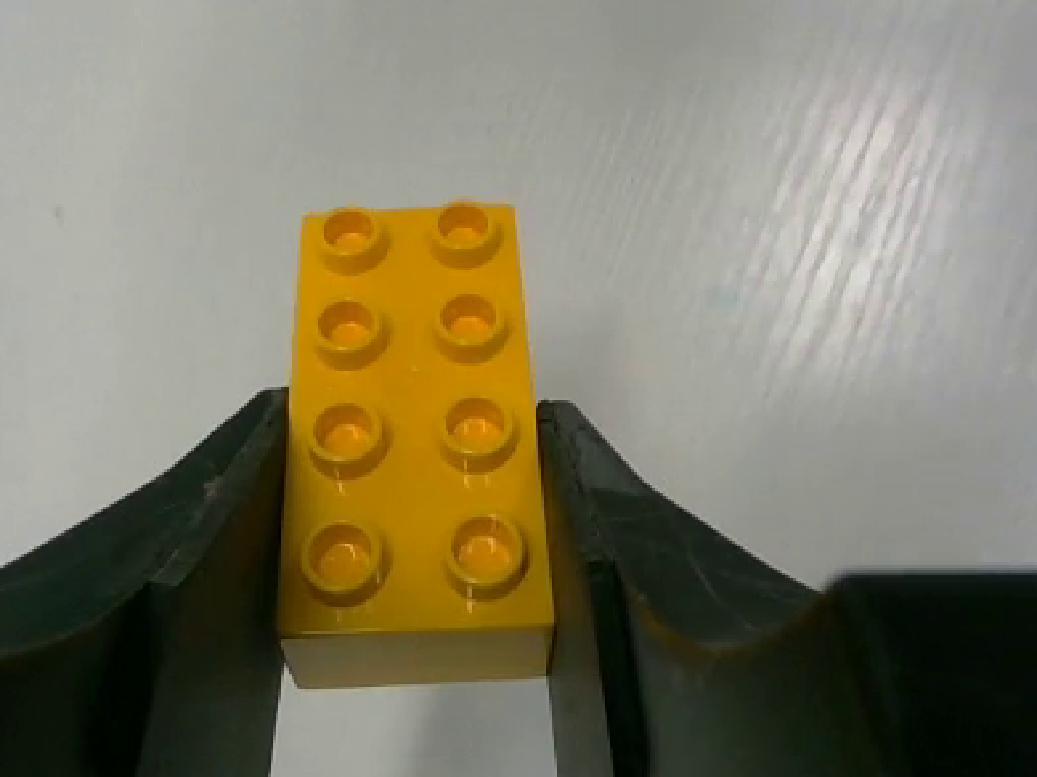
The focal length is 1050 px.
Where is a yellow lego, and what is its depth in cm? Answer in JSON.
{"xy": [412, 531], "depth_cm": 12.8}
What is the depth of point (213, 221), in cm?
27.9
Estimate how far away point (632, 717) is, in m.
0.07
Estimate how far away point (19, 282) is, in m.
0.30
